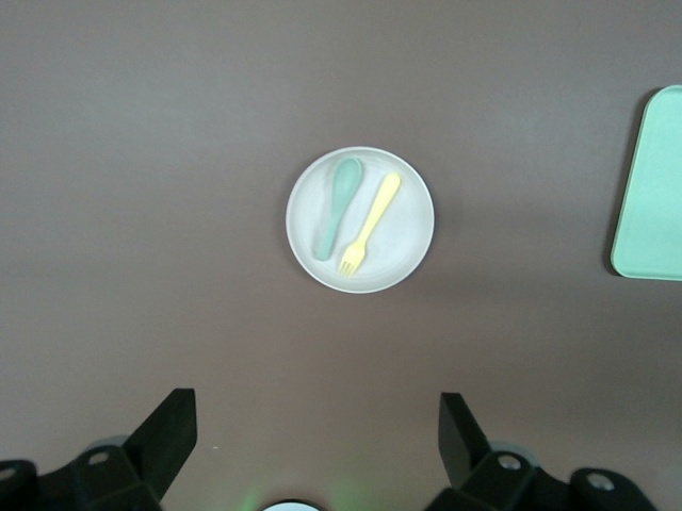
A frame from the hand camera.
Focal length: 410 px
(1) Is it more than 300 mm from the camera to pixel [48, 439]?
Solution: Yes
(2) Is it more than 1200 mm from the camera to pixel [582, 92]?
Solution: No
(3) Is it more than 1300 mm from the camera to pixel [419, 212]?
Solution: No
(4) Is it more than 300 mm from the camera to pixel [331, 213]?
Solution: Yes
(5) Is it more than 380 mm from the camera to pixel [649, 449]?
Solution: Yes
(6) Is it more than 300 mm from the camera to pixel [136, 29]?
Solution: Yes
